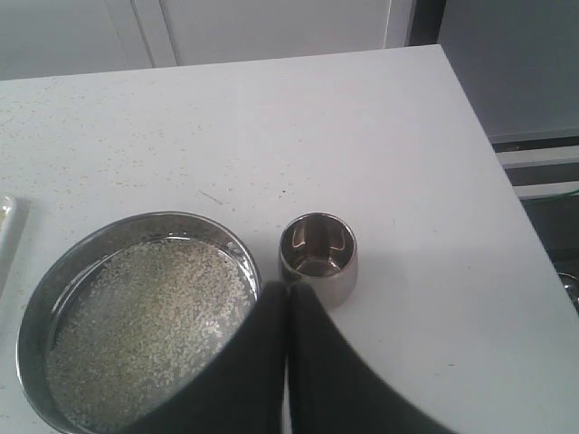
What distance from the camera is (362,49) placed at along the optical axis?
822mm

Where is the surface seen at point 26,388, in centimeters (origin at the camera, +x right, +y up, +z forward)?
(-21.0, -15.4, 36.2)

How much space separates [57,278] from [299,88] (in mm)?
397

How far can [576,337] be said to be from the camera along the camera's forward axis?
0.393m

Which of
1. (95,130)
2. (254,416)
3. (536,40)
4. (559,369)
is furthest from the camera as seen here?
(536,40)

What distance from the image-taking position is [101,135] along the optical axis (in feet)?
1.999

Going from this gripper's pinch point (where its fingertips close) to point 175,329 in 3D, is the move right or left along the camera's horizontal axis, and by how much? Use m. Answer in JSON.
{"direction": "left", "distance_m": 0.107}

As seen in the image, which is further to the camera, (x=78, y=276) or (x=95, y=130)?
(x=95, y=130)

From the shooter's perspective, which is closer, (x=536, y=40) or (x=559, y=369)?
(x=559, y=369)

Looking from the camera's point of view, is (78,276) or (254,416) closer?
(254,416)

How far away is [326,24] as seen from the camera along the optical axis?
2.564ft

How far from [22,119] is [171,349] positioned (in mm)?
436

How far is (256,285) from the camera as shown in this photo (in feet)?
1.398

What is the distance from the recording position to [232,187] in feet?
1.747

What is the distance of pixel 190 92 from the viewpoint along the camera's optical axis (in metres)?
0.656

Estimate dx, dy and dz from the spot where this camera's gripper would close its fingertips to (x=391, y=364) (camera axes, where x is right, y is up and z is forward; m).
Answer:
(0.090, -0.114, 0.270)

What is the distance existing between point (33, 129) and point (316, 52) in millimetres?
481

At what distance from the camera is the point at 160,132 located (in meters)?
0.605

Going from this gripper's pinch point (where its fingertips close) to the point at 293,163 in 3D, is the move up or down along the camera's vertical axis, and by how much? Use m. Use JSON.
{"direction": "up", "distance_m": 0.073}

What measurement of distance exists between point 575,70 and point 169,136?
0.874 metres

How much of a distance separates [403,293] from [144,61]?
628 mm

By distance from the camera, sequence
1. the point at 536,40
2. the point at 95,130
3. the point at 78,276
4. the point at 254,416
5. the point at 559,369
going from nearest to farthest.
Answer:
the point at 254,416 → the point at 559,369 → the point at 78,276 → the point at 95,130 → the point at 536,40

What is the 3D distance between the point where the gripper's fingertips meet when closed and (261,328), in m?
0.031

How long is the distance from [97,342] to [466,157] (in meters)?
0.447

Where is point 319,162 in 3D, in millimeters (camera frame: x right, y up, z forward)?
(39, 42, 549)

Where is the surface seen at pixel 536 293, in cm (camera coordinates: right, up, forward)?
(23.3, -9.1, 42.2)

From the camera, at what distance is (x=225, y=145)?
58.1 cm
